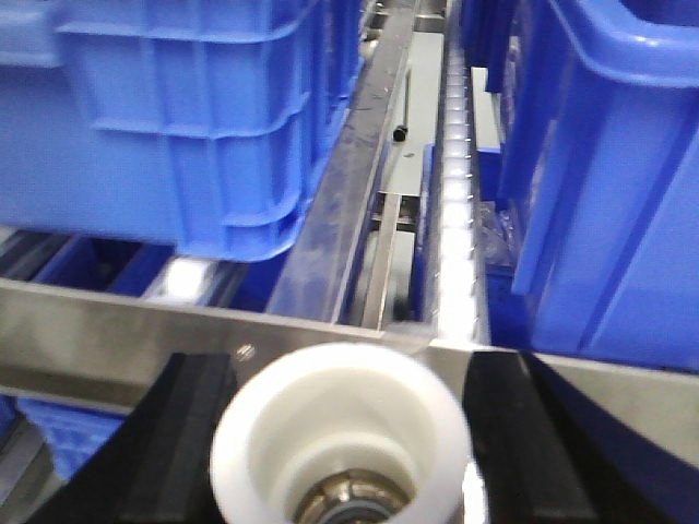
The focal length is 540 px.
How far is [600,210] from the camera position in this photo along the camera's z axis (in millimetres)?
250

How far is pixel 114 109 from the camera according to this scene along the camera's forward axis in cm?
29.7

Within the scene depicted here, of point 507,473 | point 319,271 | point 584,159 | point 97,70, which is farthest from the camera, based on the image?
point 319,271

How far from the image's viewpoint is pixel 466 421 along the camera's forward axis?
10.5cm

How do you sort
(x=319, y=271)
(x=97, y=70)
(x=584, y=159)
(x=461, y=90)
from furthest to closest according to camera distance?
(x=461, y=90)
(x=319, y=271)
(x=97, y=70)
(x=584, y=159)

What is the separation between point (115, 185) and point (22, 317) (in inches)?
3.56

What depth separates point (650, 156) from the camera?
0.755ft

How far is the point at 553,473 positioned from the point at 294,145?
0.952 feet

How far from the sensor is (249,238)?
339 millimetres

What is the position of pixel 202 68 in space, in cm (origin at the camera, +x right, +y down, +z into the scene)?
(-7.3, -8.9, 27.4)

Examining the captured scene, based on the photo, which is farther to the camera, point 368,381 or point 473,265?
point 473,265

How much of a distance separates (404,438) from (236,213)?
0.251 m

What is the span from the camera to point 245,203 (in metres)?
0.327

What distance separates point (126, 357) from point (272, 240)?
0.108 metres

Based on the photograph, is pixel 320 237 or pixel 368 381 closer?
pixel 368 381

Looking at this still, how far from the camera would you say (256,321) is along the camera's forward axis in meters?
0.278

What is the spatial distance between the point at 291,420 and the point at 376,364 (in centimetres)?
1.8

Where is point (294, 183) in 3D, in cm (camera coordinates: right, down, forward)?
(-3.5, -3.9, 35.1)

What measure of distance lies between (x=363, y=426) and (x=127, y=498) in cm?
4.5

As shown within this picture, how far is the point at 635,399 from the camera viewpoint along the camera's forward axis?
0.249 m

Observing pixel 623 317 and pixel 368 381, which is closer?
pixel 368 381

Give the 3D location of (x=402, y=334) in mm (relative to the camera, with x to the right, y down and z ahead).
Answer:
(28, 47, 280)

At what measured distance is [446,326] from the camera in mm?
285
